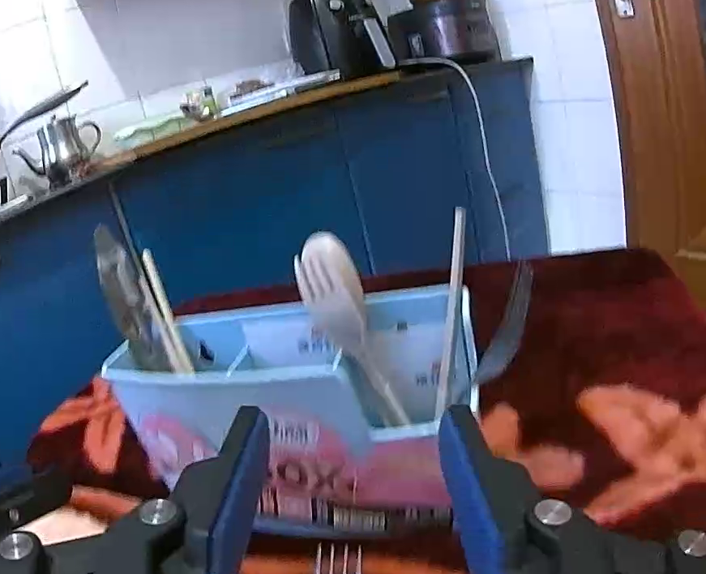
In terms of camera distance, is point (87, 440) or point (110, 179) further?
point (110, 179)

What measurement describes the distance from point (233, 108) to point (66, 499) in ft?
3.340

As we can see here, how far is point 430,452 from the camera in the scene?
0.207m

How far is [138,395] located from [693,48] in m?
1.346

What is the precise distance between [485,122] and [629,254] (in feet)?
3.103

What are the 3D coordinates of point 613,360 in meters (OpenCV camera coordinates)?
(0.181, 0.051, 0.310)

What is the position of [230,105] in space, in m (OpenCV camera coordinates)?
(-0.282, -0.419, 1.072)

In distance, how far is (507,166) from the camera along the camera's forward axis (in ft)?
4.554

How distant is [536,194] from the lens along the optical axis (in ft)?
4.977

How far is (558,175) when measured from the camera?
58.42 inches

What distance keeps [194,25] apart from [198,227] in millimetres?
768

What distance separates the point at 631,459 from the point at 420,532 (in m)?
0.129

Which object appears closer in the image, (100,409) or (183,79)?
(100,409)

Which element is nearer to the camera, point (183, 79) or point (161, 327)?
point (161, 327)

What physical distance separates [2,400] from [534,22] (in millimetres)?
1623

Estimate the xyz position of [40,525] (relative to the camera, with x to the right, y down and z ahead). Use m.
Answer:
(-0.223, 0.170, 0.273)

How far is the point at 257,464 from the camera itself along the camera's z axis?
10.4 centimetres

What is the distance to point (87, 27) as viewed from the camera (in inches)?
40.50

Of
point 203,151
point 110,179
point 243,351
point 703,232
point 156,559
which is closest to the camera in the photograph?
point 156,559

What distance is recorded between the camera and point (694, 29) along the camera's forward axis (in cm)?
89.3

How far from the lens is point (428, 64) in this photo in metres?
1.233

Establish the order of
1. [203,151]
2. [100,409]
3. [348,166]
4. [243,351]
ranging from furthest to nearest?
[348,166] → [203,151] → [100,409] → [243,351]

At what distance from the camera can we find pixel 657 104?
105.6 cm
